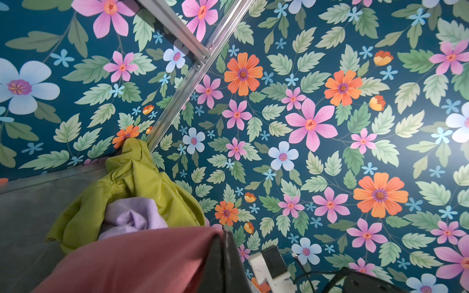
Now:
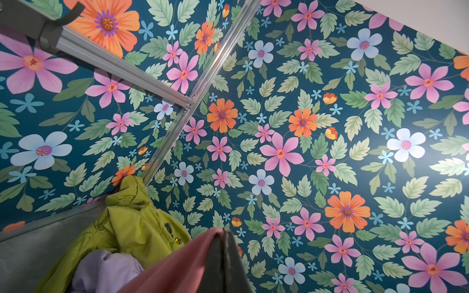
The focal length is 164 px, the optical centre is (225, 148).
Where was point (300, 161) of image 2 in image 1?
[333, 134]
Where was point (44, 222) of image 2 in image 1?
[33, 181]
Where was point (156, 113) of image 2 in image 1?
[165, 63]
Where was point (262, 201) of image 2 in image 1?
[282, 177]
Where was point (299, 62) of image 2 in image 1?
[349, 8]
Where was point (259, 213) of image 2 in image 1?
[277, 190]
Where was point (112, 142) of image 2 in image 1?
[112, 92]
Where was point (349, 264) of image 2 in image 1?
[372, 250]
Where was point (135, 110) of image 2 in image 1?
[140, 51]
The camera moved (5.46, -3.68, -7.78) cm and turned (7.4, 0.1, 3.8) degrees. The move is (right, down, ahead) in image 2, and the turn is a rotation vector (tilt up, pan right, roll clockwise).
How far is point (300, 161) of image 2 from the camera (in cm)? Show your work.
Same point in image 1: (333, 134)
Lens distortion: small
Corrected for the turn = (333, 134) rotated by (-7.4, -0.1, -3.8) degrees = (332, 148)
Disparity in x = 332 − 300 = 32 px
Pixels from centre = 332 − 225 = 107 px
Depth = (focal length × move right − pixels from centre × move ahead) / disparity = (164 × 5.46 − 107 × (-7.78)) / 32 = (895.44 − (-832.46)) / 32 = 1727.9 / 32 = 54.0 cm
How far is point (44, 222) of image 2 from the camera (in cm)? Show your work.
Same point in image 1: (33, 181)
Lens distortion: small
Corrected for the turn = (33, 181) rotated by (-7.4, -0.1, -3.8) degrees = (28, 217)
Disparity in x = 28 − 44 = -16 px
Pixels from centre = 28 − 225 = -197 px
Depth = (focal length × move right − pixels from centre × move ahead) / disparity = (164 × 5.46 − (-197) × (-7.78)) / (-16) = (895.44 − 1532.66) / (-16) = -637.22 / (-16) = 39.8 cm
